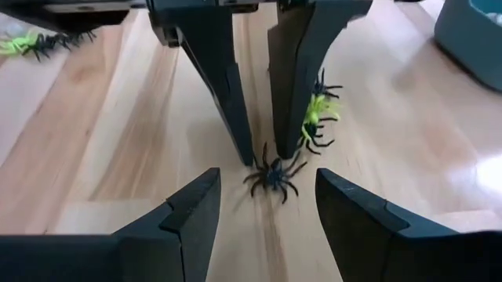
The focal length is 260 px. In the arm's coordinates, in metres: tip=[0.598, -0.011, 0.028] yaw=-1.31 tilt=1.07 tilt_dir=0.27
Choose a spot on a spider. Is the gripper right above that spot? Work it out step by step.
Spider: pixel (273, 176)
Spot straight below the gripper: (272, 202)
Error right in the image ≈ 0.001 m
Error up in the image ≈ 0.014 m
Image right, in the arm's axes = (cos(yaw), sin(yaw)) = (cos(-1.31), sin(-1.31)) = (0.258, -0.966)
Image up, in the arm's axes = (-sin(yaw), cos(yaw)) = (0.966, 0.258)
Move = error right · image right + error up · image up = 0.001 · (0.258, -0.966) + 0.014 · (0.966, 0.258) = (0.014, 0.003) m
Goal = tip + move = (0.598, -0.011) + (0.014, 0.003) = (0.612, -0.008) m
Length of the move = √(0.014² + 0.003²) = 0.014 m
Lined up (within 0.02 m)? 0.014 < 0.02, so yes
